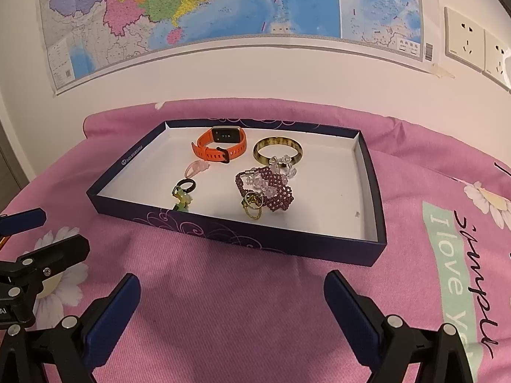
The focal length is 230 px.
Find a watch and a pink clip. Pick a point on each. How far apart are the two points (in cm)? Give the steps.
Watch: pixel (234, 135), depth ≈ 29.8 cm
Pink clip: pixel (199, 165), depth ≈ 26.8 cm
Offset in the image plane ≈ 6.4 cm
Depth offset = 29.8 - 26.8 = 3.0 cm
Distance = sqrt(offset in the image plane^2 + depth offset^2) = sqrt(6.4^2 + 3.0^2) = 7.1 cm
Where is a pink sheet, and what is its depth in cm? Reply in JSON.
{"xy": [232, 343], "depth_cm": 13.0}
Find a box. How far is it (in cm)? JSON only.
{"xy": [333, 220], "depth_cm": 19.4}
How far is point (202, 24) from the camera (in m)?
0.28
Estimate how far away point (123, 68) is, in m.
0.38
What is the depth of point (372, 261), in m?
0.15
